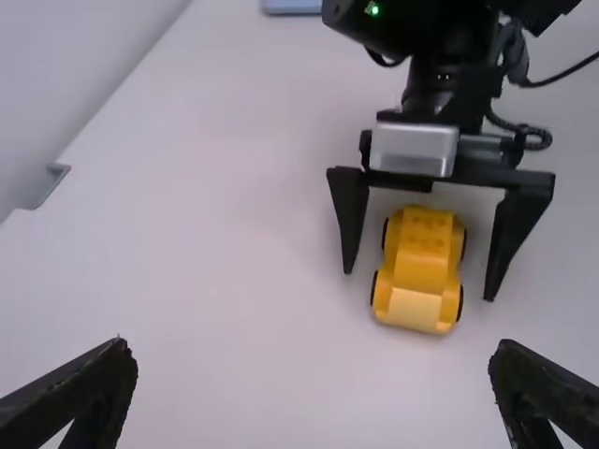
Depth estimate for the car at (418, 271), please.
It's roughly 239 mm from the lens.
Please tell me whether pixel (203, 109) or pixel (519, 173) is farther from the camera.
pixel (203, 109)
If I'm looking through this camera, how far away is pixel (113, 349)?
Roughly 86 mm from the viewpoint.
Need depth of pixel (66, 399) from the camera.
I'd estimate 70 mm.
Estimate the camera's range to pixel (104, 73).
508 mm, roughly.
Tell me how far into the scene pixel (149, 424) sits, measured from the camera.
The depth is 255 mm.
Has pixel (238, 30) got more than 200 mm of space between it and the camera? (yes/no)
yes
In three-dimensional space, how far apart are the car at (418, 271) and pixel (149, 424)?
Straight line: 215 mm.
